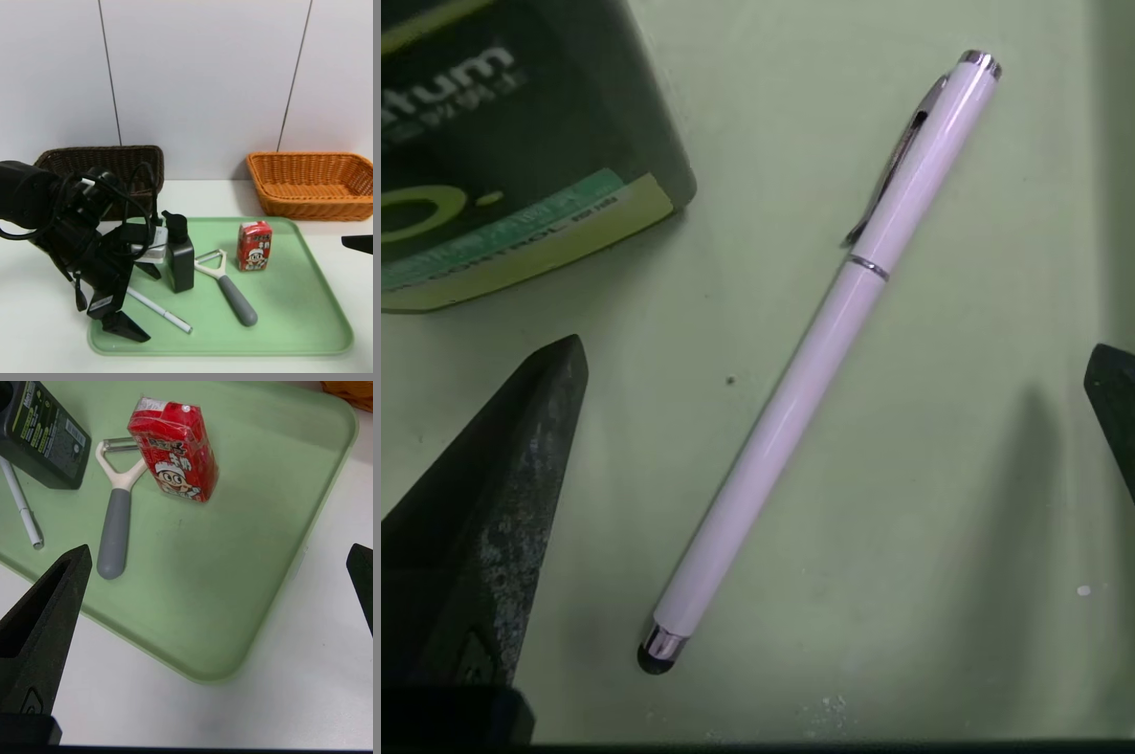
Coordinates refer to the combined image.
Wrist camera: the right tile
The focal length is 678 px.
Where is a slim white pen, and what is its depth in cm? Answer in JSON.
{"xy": [810, 389], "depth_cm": 13.6}
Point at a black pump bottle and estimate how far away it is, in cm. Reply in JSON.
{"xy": [383, 156], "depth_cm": 6.0}
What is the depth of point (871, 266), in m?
0.134
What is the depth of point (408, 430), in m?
0.139
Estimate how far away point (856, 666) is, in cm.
14.4
